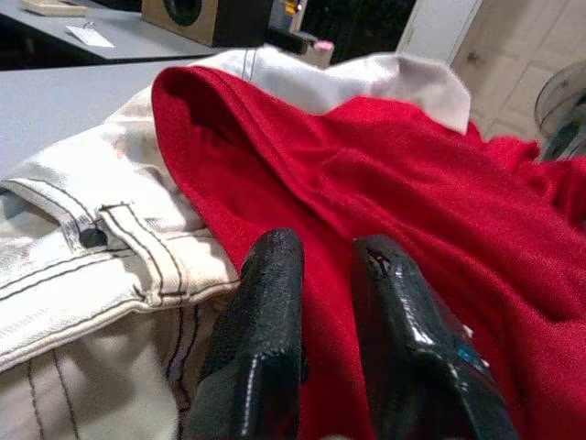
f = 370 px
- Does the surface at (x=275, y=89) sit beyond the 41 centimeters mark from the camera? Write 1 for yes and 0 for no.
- 0
